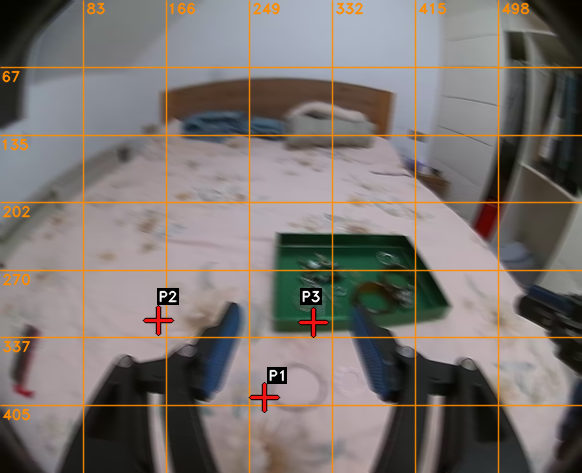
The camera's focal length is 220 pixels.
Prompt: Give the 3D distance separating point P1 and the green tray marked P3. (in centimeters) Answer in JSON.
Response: {"value_cm": 12.4}

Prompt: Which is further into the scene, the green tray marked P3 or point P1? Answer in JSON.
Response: {"value": "green tray marked P3"}

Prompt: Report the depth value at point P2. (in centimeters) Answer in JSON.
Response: {"value_cm": 29.7}

